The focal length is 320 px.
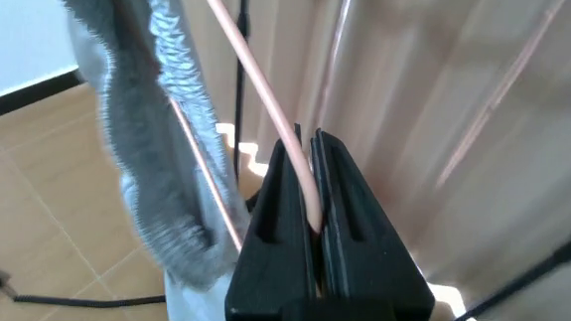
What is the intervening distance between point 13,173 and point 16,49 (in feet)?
2.099

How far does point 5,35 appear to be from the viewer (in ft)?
4.753

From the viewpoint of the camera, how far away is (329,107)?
100.4 cm

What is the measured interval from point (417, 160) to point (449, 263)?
17.13 inches

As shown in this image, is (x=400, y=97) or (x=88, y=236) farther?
(x=88, y=236)

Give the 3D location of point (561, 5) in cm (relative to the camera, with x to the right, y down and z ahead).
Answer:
(47.3, -26.6, 54.5)

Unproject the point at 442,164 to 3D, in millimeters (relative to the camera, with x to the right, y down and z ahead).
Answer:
(433, 11, 890)

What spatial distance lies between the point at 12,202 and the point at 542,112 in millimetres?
1713

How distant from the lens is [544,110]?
664mm

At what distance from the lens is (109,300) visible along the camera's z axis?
3.407 ft

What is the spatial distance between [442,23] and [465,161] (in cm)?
36.7

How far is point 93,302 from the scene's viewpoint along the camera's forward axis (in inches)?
40.54

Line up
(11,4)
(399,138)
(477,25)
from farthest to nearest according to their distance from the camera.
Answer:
1. (11,4)
2. (399,138)
3. (477,25)

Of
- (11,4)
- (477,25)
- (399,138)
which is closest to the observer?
(477,25)

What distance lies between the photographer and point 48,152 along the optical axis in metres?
1.385

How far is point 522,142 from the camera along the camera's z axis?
0.729 metres

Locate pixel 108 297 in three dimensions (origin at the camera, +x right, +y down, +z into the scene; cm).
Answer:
(-57.5, 44.6, 104.5)

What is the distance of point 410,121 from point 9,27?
5.818ft

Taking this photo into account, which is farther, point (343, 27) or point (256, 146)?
point (256, 146)

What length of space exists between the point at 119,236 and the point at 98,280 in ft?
0.533

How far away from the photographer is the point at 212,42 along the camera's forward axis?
3.753ft

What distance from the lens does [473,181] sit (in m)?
0.866

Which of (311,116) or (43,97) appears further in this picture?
(43,97)
